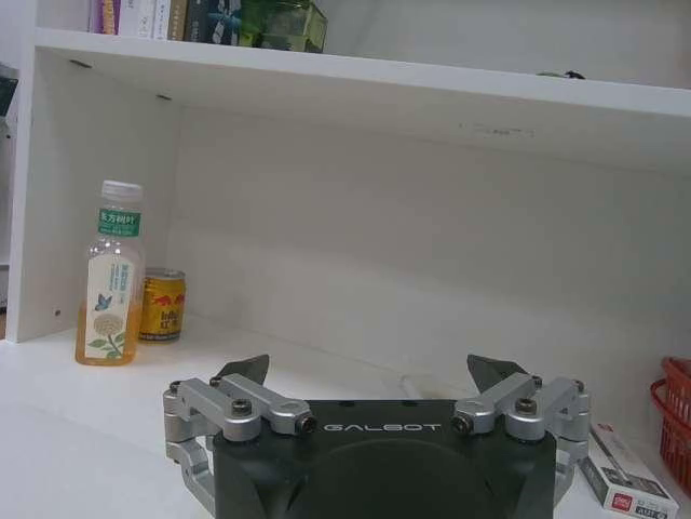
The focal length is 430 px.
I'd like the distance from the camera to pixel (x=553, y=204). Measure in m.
0.531 m.
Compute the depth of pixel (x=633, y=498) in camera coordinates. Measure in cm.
Maybe 37.3 cm.
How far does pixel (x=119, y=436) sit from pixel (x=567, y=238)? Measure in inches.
Best guess: 21.0 in.
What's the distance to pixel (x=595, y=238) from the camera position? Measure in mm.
The depth is 522 mm.
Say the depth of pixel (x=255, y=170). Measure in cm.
Looks like 64.0 cm.
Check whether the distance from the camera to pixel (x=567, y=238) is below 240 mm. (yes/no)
No.
